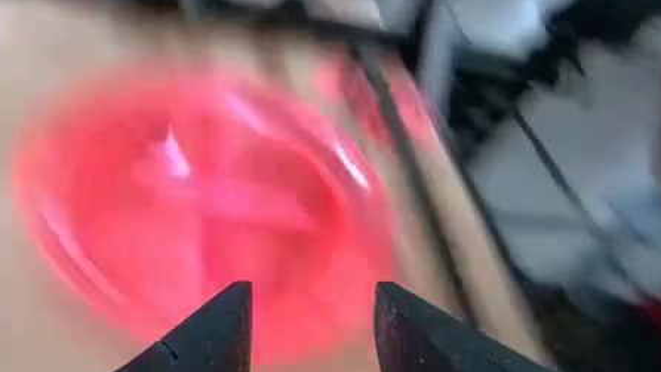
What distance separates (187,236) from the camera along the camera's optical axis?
0.667 feet

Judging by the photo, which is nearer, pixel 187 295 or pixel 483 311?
pixel 187 295

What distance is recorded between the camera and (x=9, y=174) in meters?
0.196

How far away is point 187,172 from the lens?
0.756 feet

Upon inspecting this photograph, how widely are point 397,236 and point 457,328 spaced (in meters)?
0.391

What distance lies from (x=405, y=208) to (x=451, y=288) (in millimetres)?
98

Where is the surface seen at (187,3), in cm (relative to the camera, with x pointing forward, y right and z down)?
(63.1, -19.0, -24.0)

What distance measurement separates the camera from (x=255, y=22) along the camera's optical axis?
26.28 inches

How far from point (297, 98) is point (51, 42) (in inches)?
11.17

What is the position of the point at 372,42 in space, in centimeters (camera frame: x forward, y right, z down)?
(73.3, 5.9, -21.0)

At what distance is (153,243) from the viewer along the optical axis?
19.4cm

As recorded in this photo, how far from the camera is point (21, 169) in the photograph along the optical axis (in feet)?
0.653

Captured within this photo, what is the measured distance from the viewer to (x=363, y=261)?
0.735ft

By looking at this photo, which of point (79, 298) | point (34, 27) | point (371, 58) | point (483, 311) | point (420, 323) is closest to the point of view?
point (420, 323)

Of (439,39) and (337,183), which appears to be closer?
(337,183)

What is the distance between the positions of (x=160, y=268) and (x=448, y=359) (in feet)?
0.474

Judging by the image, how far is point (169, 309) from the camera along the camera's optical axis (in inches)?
6.89

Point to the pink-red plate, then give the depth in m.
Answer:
(199, 203), 0.219 m
